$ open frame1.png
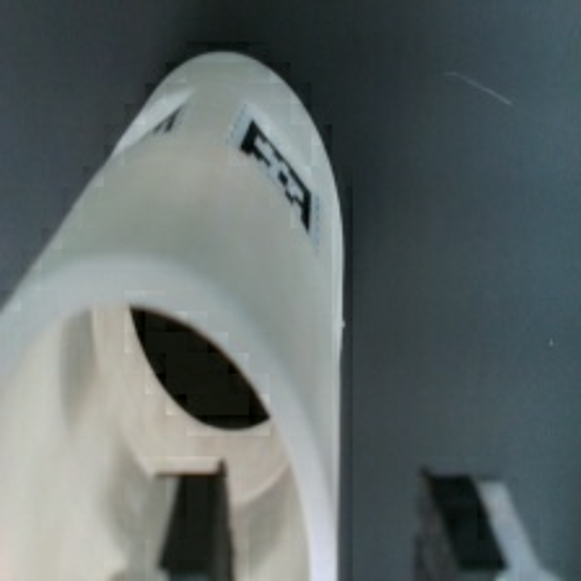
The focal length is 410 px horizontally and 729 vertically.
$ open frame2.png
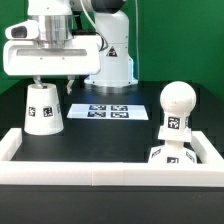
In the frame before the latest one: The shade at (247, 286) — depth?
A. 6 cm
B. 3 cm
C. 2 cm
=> A
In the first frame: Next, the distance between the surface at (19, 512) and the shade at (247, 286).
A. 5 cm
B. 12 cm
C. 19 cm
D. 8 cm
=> A
